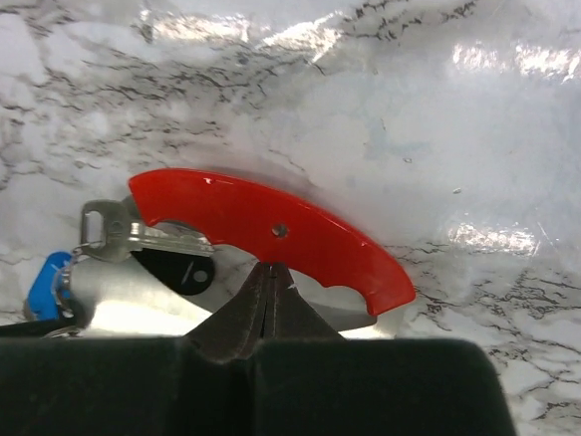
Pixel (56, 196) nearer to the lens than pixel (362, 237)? No
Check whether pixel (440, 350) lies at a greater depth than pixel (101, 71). No
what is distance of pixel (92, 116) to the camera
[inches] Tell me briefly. 6.8 inches or so.
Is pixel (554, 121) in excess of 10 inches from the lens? No
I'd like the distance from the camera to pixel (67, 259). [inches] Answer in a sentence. I'd say 7.9 inches.
